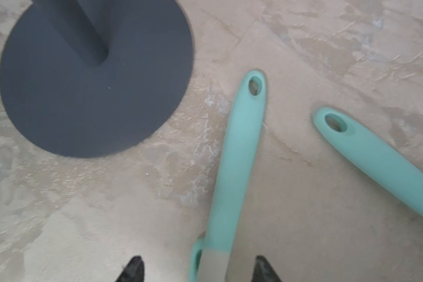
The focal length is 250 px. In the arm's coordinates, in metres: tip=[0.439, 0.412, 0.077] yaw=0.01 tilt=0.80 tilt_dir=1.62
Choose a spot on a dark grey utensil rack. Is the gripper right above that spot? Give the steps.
Dark grey utensil rack: pixel (79, 107)
Going straight down, the gripper lands at: (203, 261)
Offset right in the picture ≈ -0.086 m
Offset up in the picture ≈ 0.089 m
Picture right, in the arm's axes = (cos(yaw), sin(yaw)) = (cos(0.01), sin(0.01)) = (1.000, 0.010)
Picture up, in the arm's axes = (-sin(yaw), cos(yaw)) = (-0.010, 1.000)
Move = offset right × picture right + offset up × picture up = -0.086 × (1.000, 0.010) + 0.089 × (-0.010, 1.000) = (-0.087, 0.088) m
Goal = tip + move = (0.439, 0.412) + (-0.087, 0.088) = (0.352, 0.500) m
Length of the move = √((-0.087)² + 0.088²) = 0.124 m
Lined up (within 0.02 m)? 0.124 ≥ 0.02, so no
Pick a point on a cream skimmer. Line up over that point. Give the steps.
Cream skimmer: pixel (236, 160)
Going straight down, the gripper lands at: (203, 261)
Offset right in the picture ≈ 0.020 m
Offset up in the picture ≈ 0.053 m
Picture right, in the arm's axes = (cos(yaw), sin(yaw)) = (cos(0.01), sin(0.01)) = (1.000, 0.010)
Picture up, in the arm's axes = (-sin(yaw), cos(yaw)) = (-0.010, 1.000)
Move = offset right × picture right + offset up × picture up = 0.020 × (1.000, 0.010) + 0.053 × (-0.010, 1.000) = (0.019, 0.053) m
Goal = tip + move = (0.439, 0.412) + (0.019, 0.053) = (0.458, 0.465) m
Length of the move = √(0.019² + 0.053²) = 0.056 m
Lined up already (within 0.02 m)? 0.056 ≥ 0.02, so no
